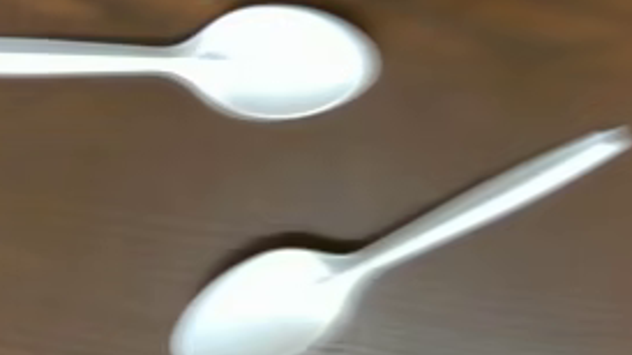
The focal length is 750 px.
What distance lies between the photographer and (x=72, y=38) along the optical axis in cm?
27.2

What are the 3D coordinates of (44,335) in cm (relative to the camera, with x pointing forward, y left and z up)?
(28.8, 9.6, -5.7)

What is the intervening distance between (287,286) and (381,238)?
0.121ft

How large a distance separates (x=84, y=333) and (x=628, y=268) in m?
0.20

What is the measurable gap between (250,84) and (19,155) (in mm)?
87

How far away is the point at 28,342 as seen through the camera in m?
0.29

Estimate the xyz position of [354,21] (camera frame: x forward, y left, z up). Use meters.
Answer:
(0.259, -0.014, 0.054)

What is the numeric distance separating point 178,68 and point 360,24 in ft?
0.21

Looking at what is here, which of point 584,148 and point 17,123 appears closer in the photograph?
point 584,148

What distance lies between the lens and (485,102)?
25.7 centimetres

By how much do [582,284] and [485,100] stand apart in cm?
7.5

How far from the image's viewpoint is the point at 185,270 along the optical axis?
0.28 metres

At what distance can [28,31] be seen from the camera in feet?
0.90

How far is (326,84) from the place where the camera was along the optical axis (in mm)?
257

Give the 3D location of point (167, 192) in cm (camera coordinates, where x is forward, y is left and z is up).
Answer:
(27.5, 5.1, -0.5)

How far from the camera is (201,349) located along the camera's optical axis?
0.909 ft

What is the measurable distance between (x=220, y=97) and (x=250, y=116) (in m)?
0.01

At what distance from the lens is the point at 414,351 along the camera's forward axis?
27.2 cm

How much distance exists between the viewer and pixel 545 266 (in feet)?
0.86

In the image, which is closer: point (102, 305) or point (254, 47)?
point (254, 47)
